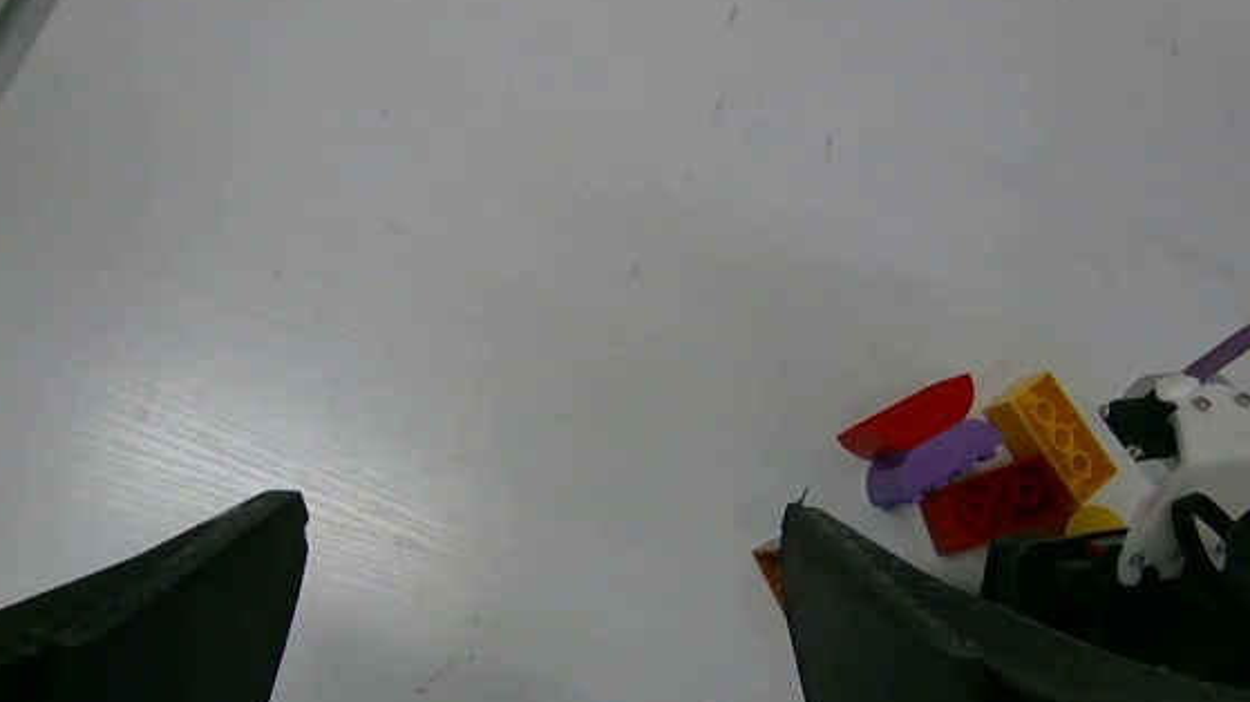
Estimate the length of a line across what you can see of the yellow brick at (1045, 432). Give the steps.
Real size ≈ 6.8 cm
Opposite edges: (1014, 387), (1090, 497)
Size in the image = √((1090 − 1014)² + (497 − 387)²) = 134 px
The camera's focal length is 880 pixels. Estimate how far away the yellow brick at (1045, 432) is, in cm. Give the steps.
Depth = focal length × real size ÷ size in the image = 880 × 6.8 ÷ 134 = 44.7 cm
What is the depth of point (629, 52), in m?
0.448
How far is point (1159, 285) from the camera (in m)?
0.500
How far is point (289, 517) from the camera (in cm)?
14.5
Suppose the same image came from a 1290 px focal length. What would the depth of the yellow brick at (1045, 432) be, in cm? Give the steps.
Depth = focal length × real size ÷ size in the image = 1290 × 6.8 ÷ 134 = 65.5 cm
